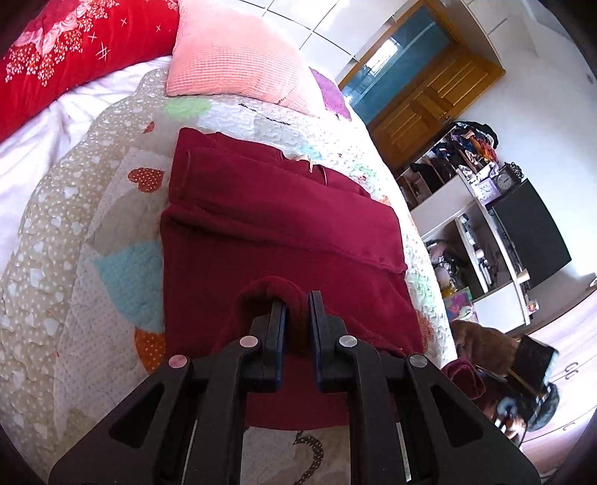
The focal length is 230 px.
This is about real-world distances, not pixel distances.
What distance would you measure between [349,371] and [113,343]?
0.17m

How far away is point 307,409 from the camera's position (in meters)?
0.17

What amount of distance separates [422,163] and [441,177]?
0.30 meters

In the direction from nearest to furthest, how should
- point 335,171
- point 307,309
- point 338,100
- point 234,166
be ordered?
point 307,309 < point 234,166 < point 335,171 < point 338,100

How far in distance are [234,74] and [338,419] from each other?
533mm

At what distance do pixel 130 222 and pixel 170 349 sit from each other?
12.7 cm

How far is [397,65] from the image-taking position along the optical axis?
207.7 centimetres

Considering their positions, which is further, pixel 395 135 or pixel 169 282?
pixel 395 135

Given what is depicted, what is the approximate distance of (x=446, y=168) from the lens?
1603 millimetres

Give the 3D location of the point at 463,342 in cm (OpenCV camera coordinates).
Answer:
(57.8, 34.5, 56.6)

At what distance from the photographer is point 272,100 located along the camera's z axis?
443 mm

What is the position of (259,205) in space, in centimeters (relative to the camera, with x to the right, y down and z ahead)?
(-3.9, -4.0, 24.0)

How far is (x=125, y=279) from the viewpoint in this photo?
0.15 meters

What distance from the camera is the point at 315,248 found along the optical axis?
0.896 ft

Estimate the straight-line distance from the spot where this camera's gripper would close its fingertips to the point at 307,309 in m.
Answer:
0.03

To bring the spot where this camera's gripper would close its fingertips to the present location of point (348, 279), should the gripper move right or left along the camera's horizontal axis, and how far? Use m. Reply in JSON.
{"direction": "right", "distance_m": 0.067}

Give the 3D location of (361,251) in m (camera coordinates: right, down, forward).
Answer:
(0.094, 0.013, 0.313)

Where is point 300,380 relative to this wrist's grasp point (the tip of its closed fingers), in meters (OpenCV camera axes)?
(0.005, 0.086, 0.041)

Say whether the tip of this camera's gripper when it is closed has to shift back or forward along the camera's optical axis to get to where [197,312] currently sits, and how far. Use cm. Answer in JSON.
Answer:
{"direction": "forward", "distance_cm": 3.6}

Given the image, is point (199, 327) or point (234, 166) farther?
point (234, 166)

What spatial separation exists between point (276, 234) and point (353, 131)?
1.917 feet

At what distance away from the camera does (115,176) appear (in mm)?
185

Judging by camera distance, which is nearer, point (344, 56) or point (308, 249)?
point (308, 249)

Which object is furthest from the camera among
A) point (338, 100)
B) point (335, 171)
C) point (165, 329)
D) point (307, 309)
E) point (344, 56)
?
point (344, 56)

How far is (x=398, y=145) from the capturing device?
2323mm

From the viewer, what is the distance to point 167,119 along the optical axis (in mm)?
270

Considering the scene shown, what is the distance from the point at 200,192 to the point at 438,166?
84.15 inches
